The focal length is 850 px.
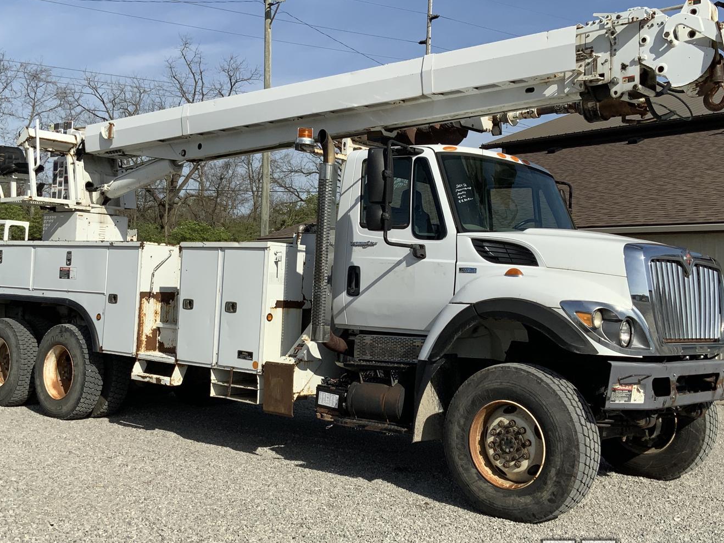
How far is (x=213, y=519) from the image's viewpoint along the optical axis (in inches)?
234

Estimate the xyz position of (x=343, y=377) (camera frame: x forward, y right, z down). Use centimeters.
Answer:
(767, -17, 95)

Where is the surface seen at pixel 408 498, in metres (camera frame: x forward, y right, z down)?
(6.70, 0.36, 1.77)

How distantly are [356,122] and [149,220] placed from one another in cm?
3224

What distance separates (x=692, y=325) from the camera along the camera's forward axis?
21.4ft

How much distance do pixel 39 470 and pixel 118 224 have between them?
4.56 m

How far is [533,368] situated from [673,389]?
1.01 meters

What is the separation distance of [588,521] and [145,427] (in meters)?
5.24

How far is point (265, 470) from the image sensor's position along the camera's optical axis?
751 centimetres

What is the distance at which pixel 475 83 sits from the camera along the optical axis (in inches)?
288

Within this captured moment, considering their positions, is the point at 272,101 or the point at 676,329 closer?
the point at 676,329

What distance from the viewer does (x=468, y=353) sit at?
7075 mm

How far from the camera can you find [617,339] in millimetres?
5954

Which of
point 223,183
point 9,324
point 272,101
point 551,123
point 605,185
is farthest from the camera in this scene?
point 223,183

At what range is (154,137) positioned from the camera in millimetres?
9999

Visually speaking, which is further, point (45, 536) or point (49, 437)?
point (49, 437)

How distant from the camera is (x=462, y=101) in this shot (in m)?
7.55

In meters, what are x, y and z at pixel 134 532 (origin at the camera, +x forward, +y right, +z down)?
(5.61, -1.49, 1.71)

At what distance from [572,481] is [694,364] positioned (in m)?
1.36

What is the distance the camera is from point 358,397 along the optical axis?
711 centimetres

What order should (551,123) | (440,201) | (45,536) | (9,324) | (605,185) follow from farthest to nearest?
(551,123) → (605,185) → (9,324) → (440,201) → (45,536)

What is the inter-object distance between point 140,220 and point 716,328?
3439 cm

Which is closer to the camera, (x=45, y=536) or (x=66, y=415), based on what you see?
(x=45, y=536)
